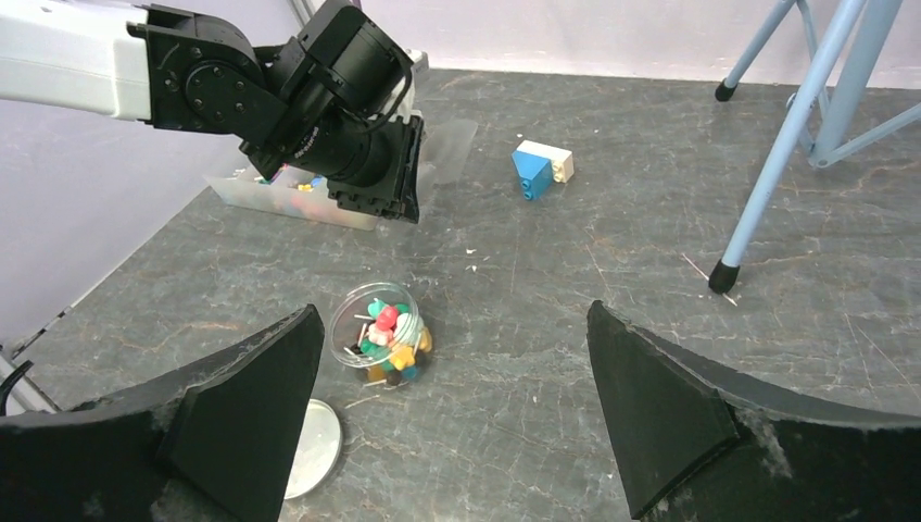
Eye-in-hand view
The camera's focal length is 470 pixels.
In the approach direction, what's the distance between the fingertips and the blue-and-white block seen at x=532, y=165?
33.5 centimetres more.

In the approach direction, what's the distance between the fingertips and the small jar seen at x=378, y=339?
13.3 centimetres more.

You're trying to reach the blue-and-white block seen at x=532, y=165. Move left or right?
Hmm, right.

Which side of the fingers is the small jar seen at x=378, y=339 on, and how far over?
7.0 centimetres to the left.

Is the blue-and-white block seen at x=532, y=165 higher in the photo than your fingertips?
Yes.

